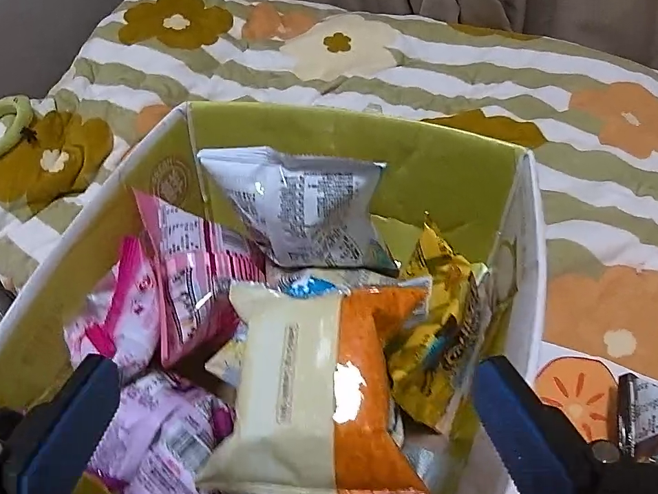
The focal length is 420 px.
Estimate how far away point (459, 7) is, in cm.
98.3
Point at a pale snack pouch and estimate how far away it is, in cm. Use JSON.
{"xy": [301, 207], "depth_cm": 22.3}
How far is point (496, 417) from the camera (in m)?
0.090
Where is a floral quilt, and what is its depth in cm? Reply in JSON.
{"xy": [634, 216], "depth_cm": 50.6}
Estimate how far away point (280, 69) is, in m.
0.897
